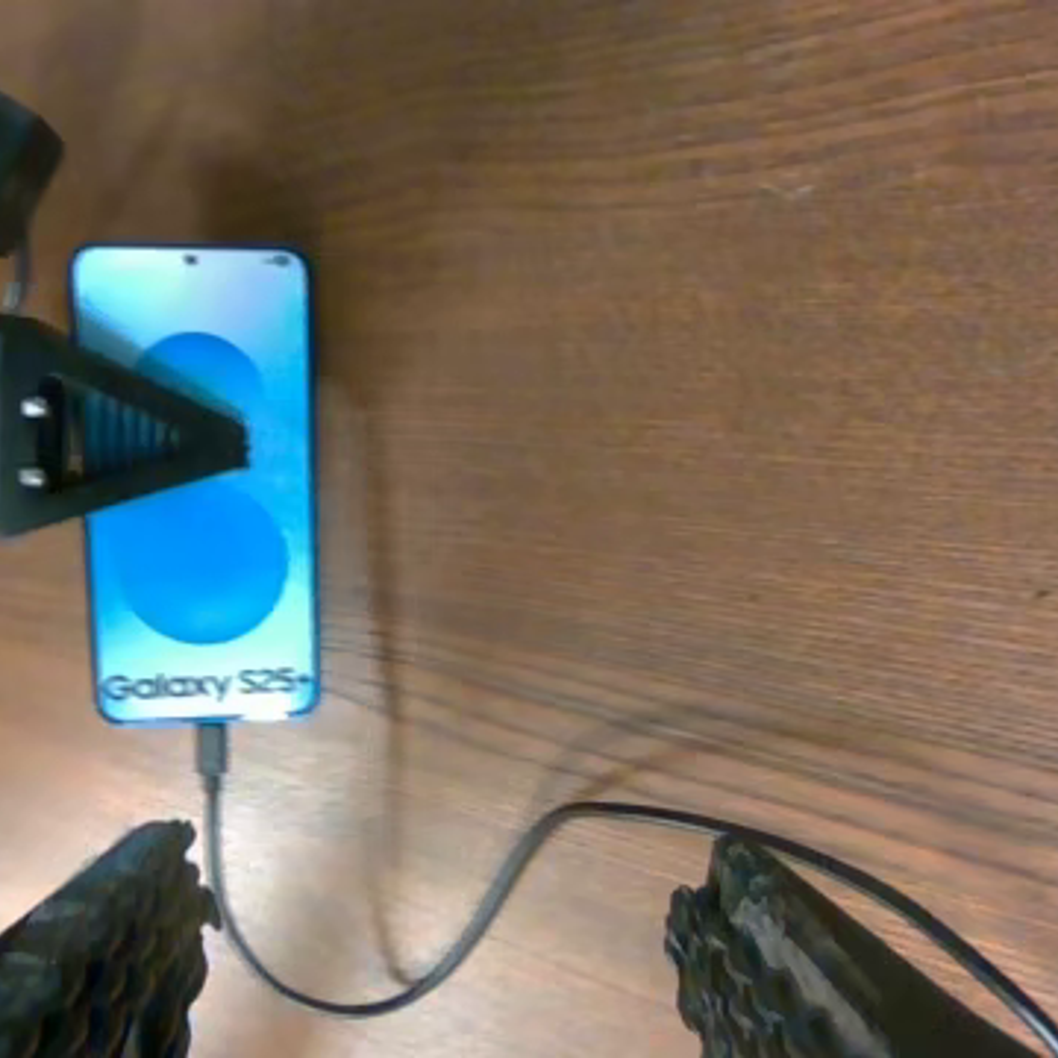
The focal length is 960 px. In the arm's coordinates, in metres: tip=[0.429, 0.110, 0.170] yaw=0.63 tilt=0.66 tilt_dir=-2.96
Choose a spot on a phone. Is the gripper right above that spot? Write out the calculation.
Phone: pixel (189, 310)
Spot straight below the gripper: (862, 572)
Offset right in the picture: about -0.196 m
Offset up in the picture: about 0.069 m
Picture right, in the arm's axes = (cos(yaw), sin(yaw)) = (cos(0.63), sin(0.63)) = (0.808, 0.589)
Picture up, in the arm's axes = (-sin(yaw), cos(yaw)) = (-0.589, 0.808)
Move = offset right * picture right + offset up * picture up = -0.196 * (0.808, 0.589) + 0.069 * (-0.589, 0.808) = (-0.199, -0.060) m
New position = tip + move = (0.429, 0.110) + (-0.199, -0.060) = (0.230, 0.050) m
Distance to move = sqrt((-0.199)^2 + (-0.060)^2) = 0.208 m
Lined up (within 0.02 m)? 0.208 >= 0.02, so no
